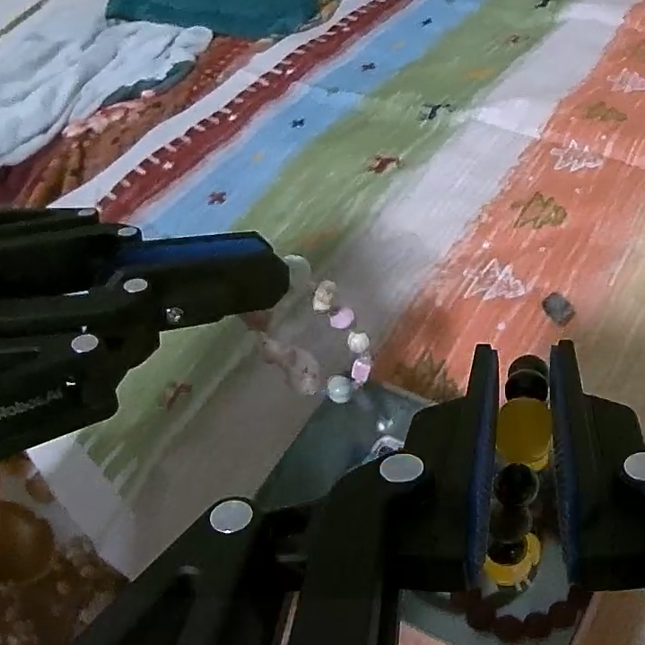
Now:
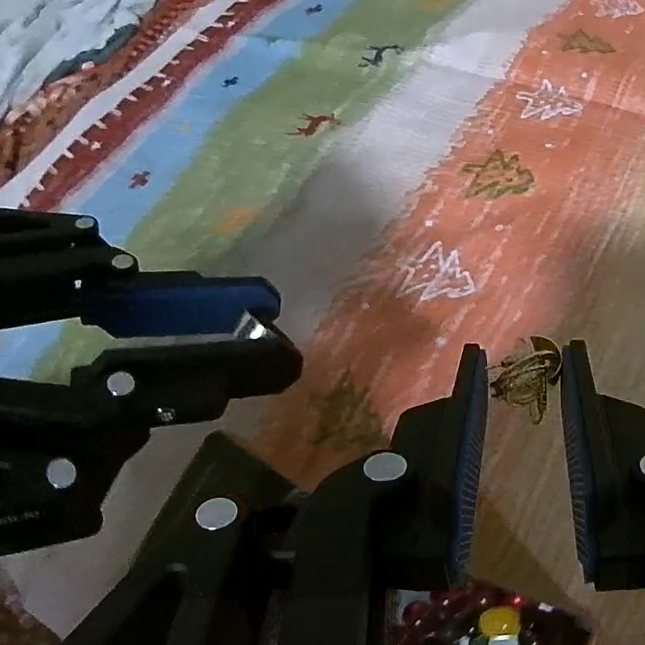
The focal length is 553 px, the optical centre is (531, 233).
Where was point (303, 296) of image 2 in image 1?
[387, 296]
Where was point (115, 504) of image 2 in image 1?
[208, 459]
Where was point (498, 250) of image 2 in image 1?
[541, 265]
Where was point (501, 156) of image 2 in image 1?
[541, 197]
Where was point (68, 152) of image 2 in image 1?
[139, 169]
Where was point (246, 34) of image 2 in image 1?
[306, 83]
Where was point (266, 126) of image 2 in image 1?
[339, 164]
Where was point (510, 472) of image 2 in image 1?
hidden
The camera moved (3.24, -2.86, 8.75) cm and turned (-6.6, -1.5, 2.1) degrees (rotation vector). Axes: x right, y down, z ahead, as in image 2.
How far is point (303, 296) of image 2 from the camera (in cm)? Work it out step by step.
Same point in image 1: (387, 296)
Lens distortion: too large to triangulate
Estimated depth ≈ 26.4 cm
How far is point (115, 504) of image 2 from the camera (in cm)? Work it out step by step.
Same point in image 1: (208, 459)
Lens distortion: too large to triangulate
Estimated depth ≈ 19.2 cm
